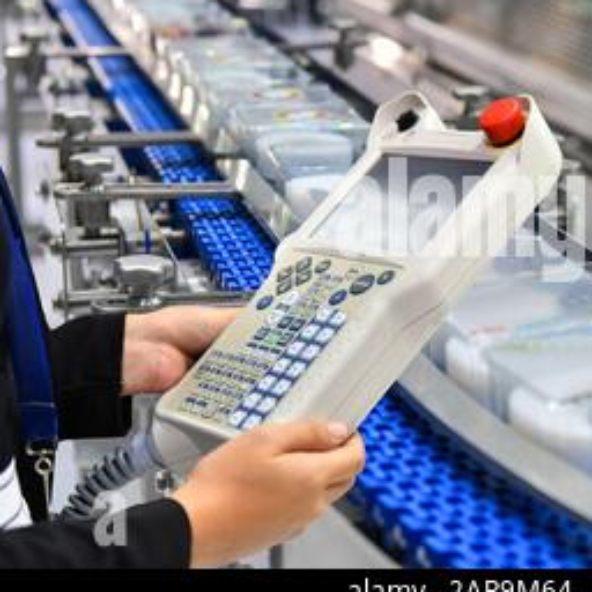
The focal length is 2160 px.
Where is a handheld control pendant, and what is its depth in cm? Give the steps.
Position in the image: (366, 274)
Edges: (167, 463), (537, 107)
Apparent span = sqrt((537 - 167)^2 + (463 - 107)^2) = 513 px
Physical span ≈ 31.0 cm
Depth = focal length * physical span / apparent span = 2160 * 31.0 / 513 = 130.5 cm
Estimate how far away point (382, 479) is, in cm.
131.4
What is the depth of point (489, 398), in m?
1.326
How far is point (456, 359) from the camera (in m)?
1.357
